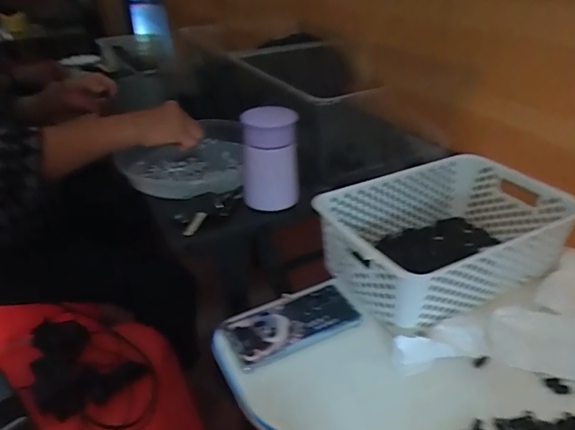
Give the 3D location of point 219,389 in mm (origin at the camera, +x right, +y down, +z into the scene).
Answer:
(-170, 435, 1111)

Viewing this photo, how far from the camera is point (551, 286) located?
608 millimetres

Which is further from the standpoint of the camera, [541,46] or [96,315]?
[96,315]

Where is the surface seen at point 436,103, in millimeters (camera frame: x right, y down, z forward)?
(255, -191, 764)

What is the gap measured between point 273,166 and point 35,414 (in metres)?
0.518

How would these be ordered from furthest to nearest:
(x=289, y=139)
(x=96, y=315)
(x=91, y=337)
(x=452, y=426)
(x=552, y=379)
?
(x=96, y=315) > (x=91, y=337) > (x=289, y=139) > (x=552, y=379) > (x=452, y=426)

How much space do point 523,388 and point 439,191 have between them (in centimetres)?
35.1

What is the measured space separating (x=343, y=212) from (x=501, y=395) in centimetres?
30.4

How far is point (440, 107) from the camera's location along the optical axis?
77.1cm

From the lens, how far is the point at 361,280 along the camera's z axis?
1.833ft

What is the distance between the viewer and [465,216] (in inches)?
30.49

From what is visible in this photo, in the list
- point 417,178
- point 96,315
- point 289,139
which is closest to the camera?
point 289,139

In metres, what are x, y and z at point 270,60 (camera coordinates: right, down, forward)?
(-0.037, -0.347, 0.998)

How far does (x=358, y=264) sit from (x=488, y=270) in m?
0.152

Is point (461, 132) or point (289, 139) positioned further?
point (461, 132)

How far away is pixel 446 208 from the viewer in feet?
2.532

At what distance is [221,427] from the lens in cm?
110.6

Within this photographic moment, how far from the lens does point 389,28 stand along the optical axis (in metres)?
0.956

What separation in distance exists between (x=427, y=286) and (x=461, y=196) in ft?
1.122

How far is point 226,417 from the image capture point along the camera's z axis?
1108 mm

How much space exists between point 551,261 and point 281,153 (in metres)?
0.397

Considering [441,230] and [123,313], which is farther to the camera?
[123,313]

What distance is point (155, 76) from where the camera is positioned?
91.66 inches
